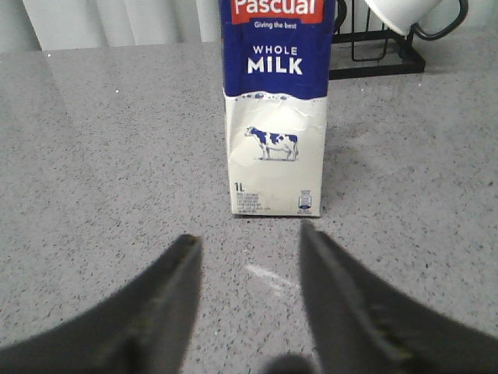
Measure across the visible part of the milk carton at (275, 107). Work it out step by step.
Real size ≈ 6.8 cm
Endpoints: (226, 107), (326, 107)
Size in the image = 326 - 226 = 100 px
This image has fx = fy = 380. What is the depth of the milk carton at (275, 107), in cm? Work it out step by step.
Distance from the camera = focal length · real size / size in the image = 380 · 6.8 / 100 = 25.8 cm
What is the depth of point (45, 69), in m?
0.634
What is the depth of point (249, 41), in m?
0.239
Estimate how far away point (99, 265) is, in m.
0.301
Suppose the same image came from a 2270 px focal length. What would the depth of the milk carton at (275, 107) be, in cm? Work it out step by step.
Distance from the camera = focal length · real size / size in the image = 2270 · 6.8 / 100 = 154.4 cm
